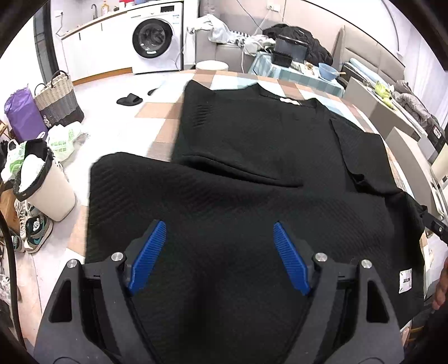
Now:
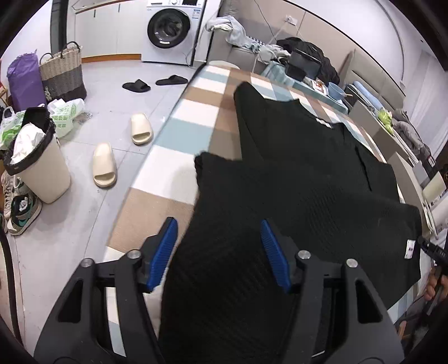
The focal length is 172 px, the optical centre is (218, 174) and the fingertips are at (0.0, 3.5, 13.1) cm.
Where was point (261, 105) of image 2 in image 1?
[201, 98]
